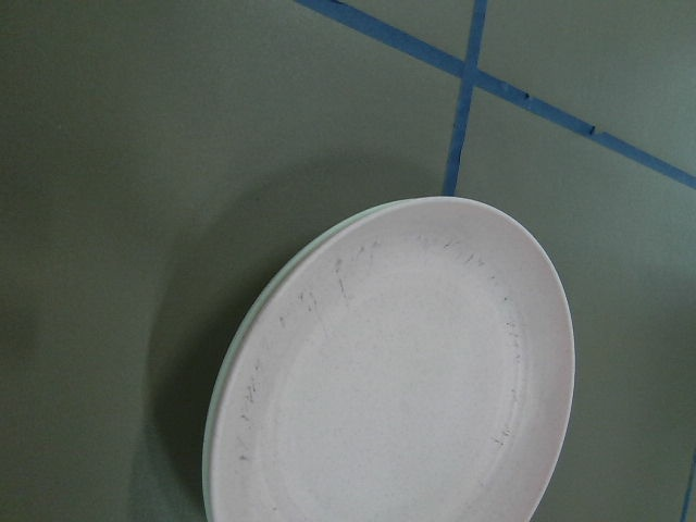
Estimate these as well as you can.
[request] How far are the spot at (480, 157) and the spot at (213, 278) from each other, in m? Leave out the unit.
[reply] 0.173
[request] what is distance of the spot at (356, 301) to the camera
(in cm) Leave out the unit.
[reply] 25.0
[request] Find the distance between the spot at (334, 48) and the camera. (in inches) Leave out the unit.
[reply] 9.6
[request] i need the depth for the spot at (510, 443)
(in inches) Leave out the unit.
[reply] 12.3
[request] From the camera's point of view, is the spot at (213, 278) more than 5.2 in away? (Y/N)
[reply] Y
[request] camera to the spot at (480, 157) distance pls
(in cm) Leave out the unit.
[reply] 30.2
